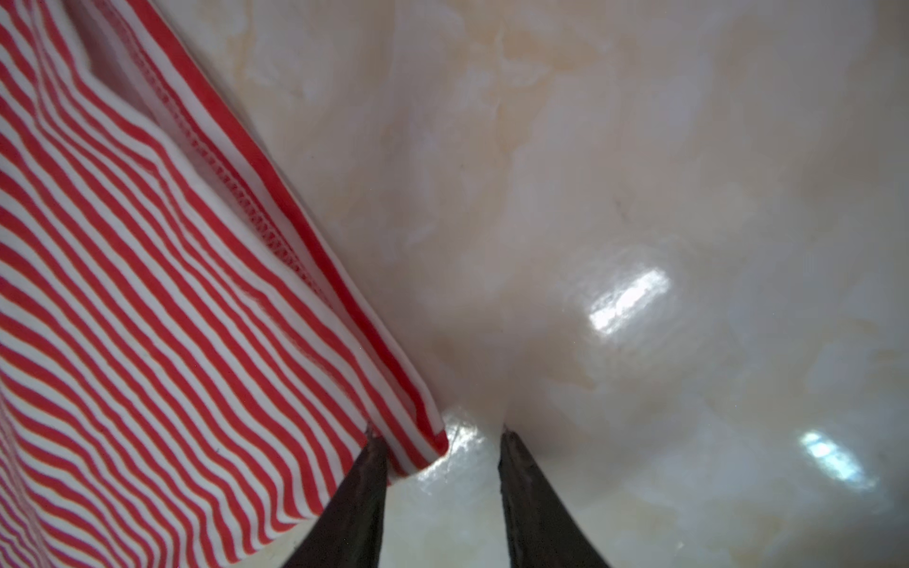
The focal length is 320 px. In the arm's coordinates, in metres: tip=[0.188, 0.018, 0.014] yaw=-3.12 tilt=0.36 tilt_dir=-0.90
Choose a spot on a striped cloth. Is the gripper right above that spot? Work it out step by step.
Striped cloth: at (203, 365)
Where the gripper would land: (440, 449)
Gap right in the picture ≈ -0.084 m
Gap up in the picture ≈ 0.017 m
Picture right, in the arm's axes = (cos(yaw), sin(yaw)) = (cos(-3.12), sin(-3.12)) = (-1.000, -0.022)
Picture up, in the arm's axes = (-sin(yaw), cos(yaw)) = (0.022, -1.000)
Move = gap right * picture right + gap up * picture up = -0.084 * (-1.000, -0.022) + 0.017 * (0.022, -1.000) = (0.084, -0.015) m
New position = tip + move = (0.188, 0.018) + (0.084, -0.015) = (0.272, 0.003) m
Distance to move = sqrt(0.084^2 + (-0.015)^2) = 0.085 m
Lined up (within 0.02 m)? 0.085 >= 0.02, so no
